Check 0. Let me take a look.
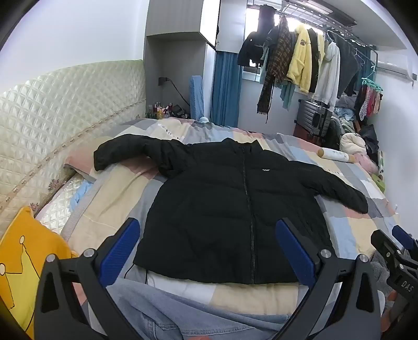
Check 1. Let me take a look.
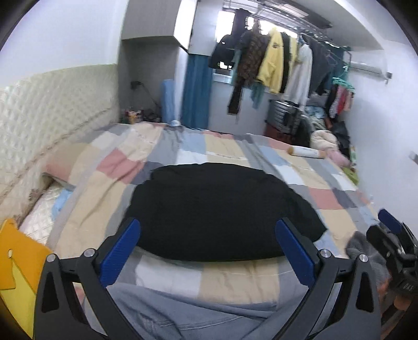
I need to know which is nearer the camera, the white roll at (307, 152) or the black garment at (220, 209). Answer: black garment
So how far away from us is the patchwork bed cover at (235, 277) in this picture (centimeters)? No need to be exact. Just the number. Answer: 35
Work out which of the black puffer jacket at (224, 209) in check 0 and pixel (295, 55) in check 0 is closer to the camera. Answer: black puffer jacket at (224, 209) in check 0
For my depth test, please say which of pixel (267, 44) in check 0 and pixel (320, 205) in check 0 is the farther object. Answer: pixel (267, 44) in check 0
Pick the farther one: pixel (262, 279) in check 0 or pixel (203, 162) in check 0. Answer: pixel (203, 162) in check 0
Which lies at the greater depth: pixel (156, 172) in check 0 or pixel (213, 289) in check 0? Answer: pixel (156, 172) in check 0
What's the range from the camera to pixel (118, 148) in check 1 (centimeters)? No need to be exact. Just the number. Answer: 69
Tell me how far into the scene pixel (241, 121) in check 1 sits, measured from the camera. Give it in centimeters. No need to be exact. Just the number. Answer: 247
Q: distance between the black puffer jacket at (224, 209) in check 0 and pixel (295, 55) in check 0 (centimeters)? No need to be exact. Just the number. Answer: 144
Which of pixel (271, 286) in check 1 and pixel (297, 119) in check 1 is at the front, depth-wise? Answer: pixel (271, 286) in check 1
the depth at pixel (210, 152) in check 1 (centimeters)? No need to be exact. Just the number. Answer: 91
